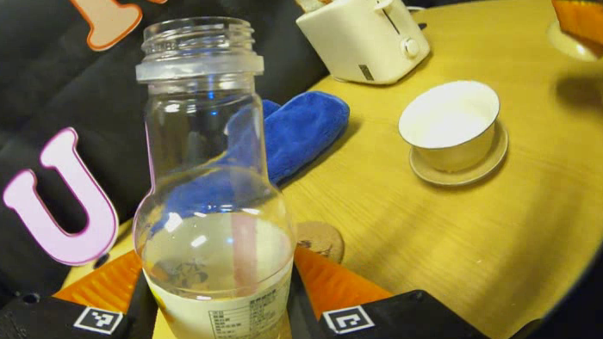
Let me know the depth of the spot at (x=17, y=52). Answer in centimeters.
The camera is separated from the spot at (x=17, y=52) by 28.5 centimeters.
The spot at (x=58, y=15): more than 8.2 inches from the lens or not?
yes
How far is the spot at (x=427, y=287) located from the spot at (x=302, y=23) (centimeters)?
The distance from the spot at (x=427, y=287) to the spot at (x=302, y=23) is 54.4 centimeters.
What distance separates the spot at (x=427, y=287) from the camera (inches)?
Seen from the camera, the spot at (x=427, y=287) lies at a depth of 6.1 inches.
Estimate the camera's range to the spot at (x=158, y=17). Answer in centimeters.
The range from the camera to the spot at (x=158, y=17) is 39.7 centimeters.
